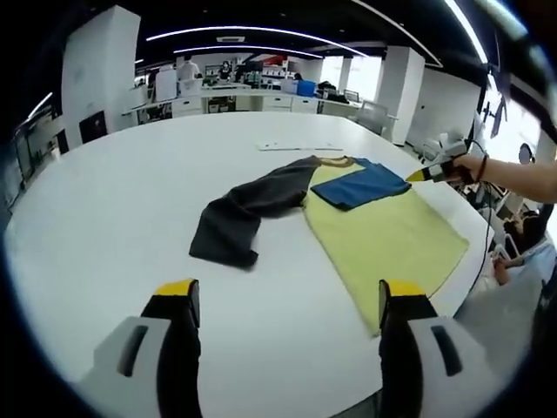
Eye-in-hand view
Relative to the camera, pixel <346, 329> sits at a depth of 16.9 cm.
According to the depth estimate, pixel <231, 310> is 17.8 cm from the camera.
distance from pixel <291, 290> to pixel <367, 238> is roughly 16.1 cm
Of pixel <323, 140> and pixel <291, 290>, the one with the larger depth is pixel <323, 140>.
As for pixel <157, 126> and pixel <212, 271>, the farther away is pixel <157, 126>.
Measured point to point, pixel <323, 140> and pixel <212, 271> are 59.0 cm apart.
